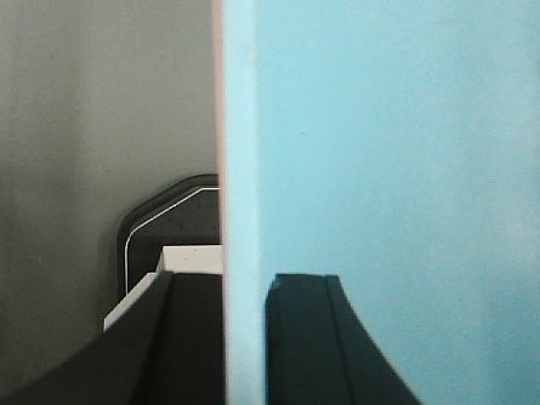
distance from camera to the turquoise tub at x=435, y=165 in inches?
The camera is 8.2 inches from the turquoise tub at x=435, y=165.

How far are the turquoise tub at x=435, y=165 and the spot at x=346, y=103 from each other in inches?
My estimate is 1.5 inches.

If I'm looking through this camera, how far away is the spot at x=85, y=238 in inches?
39.9 inches, roughly.

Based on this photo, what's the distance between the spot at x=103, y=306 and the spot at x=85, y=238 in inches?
It comes to 6.5 inches.

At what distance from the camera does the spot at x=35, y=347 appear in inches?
Depth: 44.3 inches.

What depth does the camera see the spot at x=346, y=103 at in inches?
The spot at x=346, y=103 sits about 8.3 inches away.

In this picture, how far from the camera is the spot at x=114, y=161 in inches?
It's roughly 38.8 inches from the lens.

